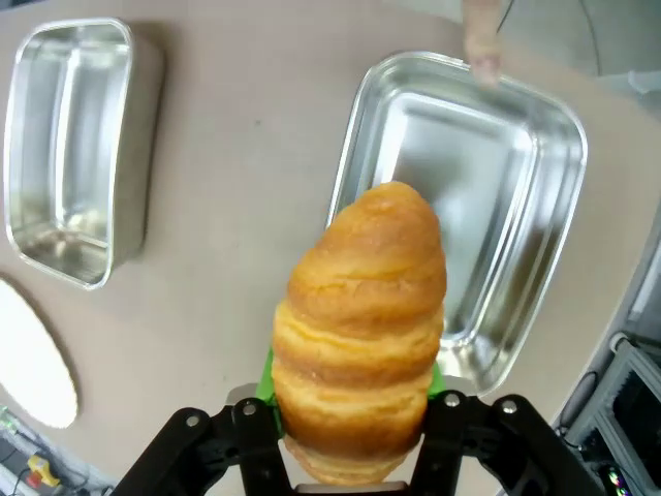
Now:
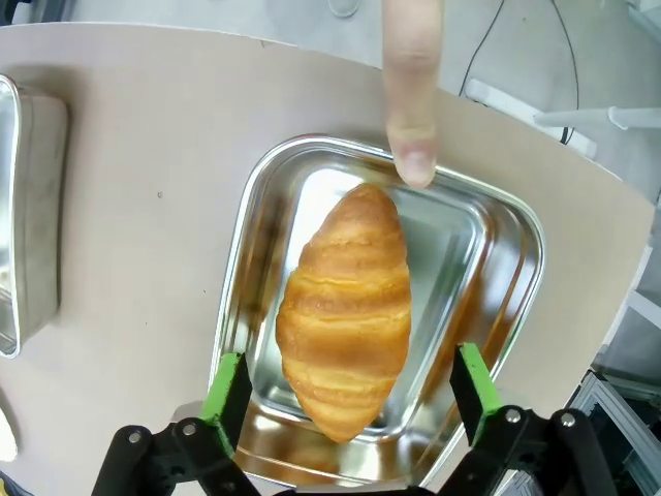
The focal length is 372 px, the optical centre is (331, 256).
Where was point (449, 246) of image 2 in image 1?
[508, 158]
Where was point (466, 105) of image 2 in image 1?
[512, 46]
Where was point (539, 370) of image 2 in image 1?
[589, 277]
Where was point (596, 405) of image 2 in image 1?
[631, 373]
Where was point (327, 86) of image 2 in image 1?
[402, 30]
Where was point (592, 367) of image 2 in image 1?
[625, 334]
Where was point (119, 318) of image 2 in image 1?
[209, 244]
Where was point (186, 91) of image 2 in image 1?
[280, 35]
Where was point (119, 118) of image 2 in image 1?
[216, 60]
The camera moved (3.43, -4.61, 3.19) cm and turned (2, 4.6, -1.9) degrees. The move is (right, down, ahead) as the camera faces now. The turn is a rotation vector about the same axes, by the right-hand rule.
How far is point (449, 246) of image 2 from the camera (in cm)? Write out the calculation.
Same point in image 1: (508, 158)
Lens distortion: too large to triangulate
Depth ≈ 19.3 cm
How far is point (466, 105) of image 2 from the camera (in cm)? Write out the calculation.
Same point in image 1: (512, 46)
Lens distortion: too large to triangulate
Depth ≈ 17.2 cm
